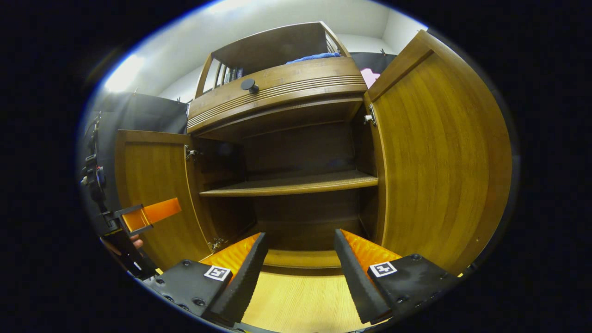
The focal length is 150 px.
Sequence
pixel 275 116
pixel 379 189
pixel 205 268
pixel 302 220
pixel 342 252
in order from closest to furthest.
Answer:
pixel 205 268, pixel 342 252, pixel 379 189, pixel 275 116, pixel 302 220

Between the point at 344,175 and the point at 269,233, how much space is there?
0.446 meters

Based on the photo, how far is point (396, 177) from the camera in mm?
211

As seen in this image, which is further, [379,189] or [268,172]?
[268,172]

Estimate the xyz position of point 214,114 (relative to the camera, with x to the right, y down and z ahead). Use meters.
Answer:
(-0.265, -0.203, 0.392)

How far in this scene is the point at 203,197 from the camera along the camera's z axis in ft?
1.467

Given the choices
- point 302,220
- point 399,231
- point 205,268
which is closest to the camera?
point 205,268

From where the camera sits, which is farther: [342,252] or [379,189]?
[379,189]

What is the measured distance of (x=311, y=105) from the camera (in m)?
0.329

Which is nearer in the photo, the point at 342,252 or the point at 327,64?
the point at 342,252

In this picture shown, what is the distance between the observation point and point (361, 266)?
74 mm

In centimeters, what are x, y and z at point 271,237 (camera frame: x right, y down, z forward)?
(-11.1, 33.3, 57.5)

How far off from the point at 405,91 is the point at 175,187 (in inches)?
23.22

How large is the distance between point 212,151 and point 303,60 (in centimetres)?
50.9

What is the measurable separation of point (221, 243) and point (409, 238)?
1.978 feet

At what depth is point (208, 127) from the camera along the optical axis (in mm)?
415

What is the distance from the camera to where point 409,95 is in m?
0.128

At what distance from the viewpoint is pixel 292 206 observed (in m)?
0.700

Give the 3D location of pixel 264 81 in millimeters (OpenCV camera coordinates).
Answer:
(-94, -288, 348)

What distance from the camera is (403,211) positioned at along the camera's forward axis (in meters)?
0.187

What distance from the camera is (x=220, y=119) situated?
381 mm

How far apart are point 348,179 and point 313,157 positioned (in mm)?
310

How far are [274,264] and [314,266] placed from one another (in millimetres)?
130
